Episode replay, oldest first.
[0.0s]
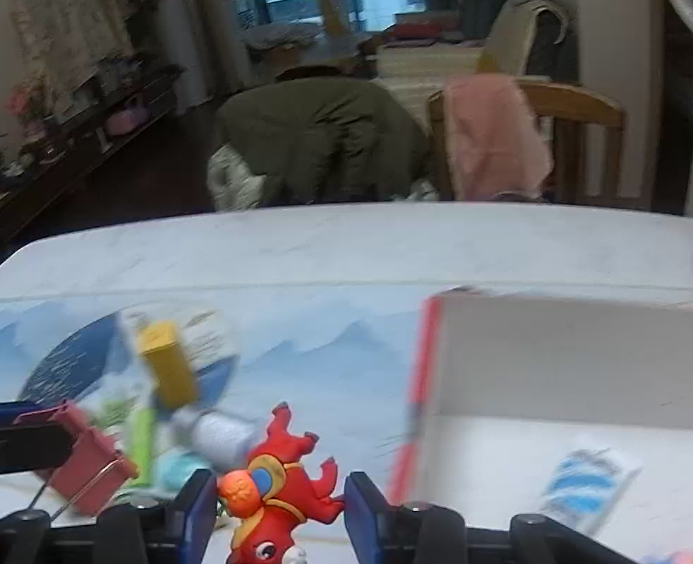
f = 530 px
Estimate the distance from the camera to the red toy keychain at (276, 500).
0.127 m

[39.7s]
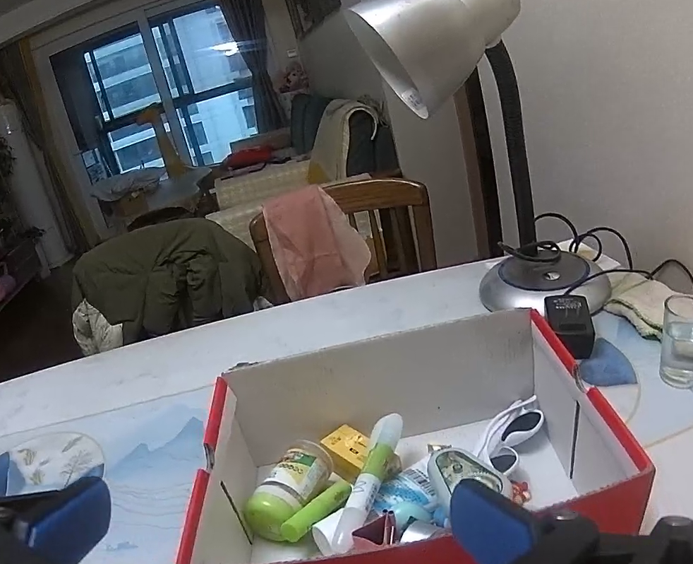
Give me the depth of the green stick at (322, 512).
0.386 m

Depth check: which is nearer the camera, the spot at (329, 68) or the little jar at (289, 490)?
the little jar at (289, 490)

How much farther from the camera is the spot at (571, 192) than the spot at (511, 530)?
0.854 m

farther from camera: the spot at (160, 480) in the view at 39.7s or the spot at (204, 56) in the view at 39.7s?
the spot at (204, 56) in the view at 39.7s

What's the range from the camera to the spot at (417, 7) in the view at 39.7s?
0.455 m

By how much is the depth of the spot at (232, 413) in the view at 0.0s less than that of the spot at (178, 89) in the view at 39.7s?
4.290 m

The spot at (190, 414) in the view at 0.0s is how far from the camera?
0.374 m

